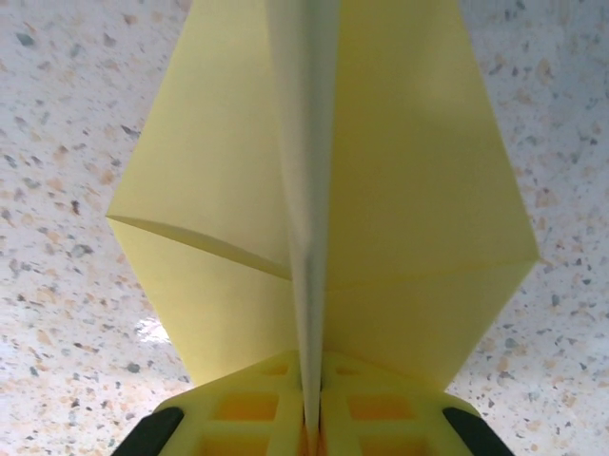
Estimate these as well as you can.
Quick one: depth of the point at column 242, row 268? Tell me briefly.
0.093 m, roughly.
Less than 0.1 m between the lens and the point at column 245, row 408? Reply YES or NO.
YES.
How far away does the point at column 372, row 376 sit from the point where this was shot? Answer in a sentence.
The depth is 0.075 m.
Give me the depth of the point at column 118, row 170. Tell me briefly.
Roughly 0.096 m from the viewpoint.
